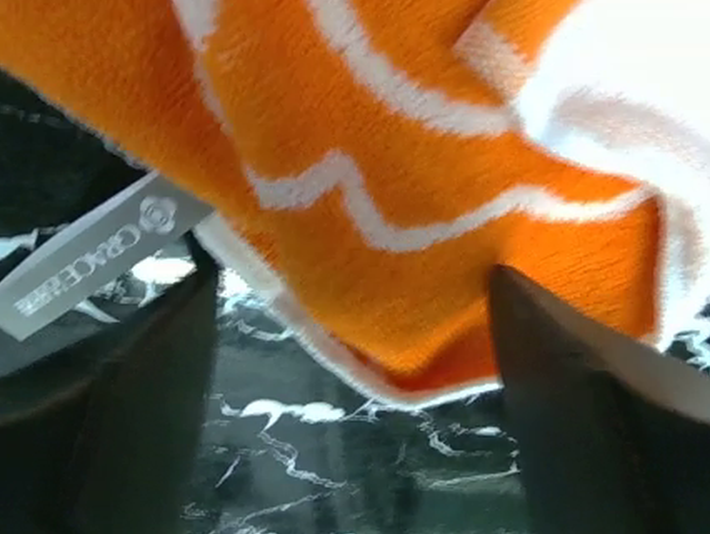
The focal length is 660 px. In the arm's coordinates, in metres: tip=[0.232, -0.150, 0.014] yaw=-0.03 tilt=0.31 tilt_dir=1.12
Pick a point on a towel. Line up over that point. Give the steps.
Towel: at (440, 35)
Spot straight below the gripper: (352, 282)
Offset right in the image: about 0.015 m
Offset up in the image: about 0.060 m
Image right, in the arm's axes = (cos(yaw), sin(yaw)) = (cos(-0.03), sin(-0.03)) = (1.000, -0.030)
Image up, in the arm's axes = (-sin(yaw), cos(yaw)) = (0.030, 1.000)
Move = offset right * image right + offset up * image up = 0.015 * (1.000, -0.030) + 0.060 * (0.030, 1.000) = (0.017, 0.060) m
Goal = tip + move = (0.232, -0.150) + (0.017, 0.060) = (0.249, -0.090) m
Distance to move = sqrt(0.017^2 + 0.060^2) = 0.062 m
Already lined up (within 0.02 m)? 0.062 >= 0.02, so no
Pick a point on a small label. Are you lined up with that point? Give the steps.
Small label: at (150, 214)
Spot straight below the gripper: (352, 282)
Offset right in the image: about -0.041 m
Offset up in the image: about 0.023 m
Image right, in the arm's axes = (cos(yaw), sin(yaw)) = (cos(-0.03), sin(-0.03)) = (1.000, -0.030)
Image up, in the arm's axes = (-sin(yaw), cos(yaw)) = (0.030, 1.000)
Move = offset right * image right + offset up * image up = -0.041 * (1.000, -0.030) + 0.023 * (0.030, 1.000) = (-0.040, 0.024) m
Goal = tip + move = (0.232, -0.150) + (-0.040, 0.024) = (0.192, -0.126) m
Distance to move = sqrt((-0.040)^2 + 0.024^2) = 0.047 m
Lined up (within 0.02 m)? 0.047 >= 0.02, so no
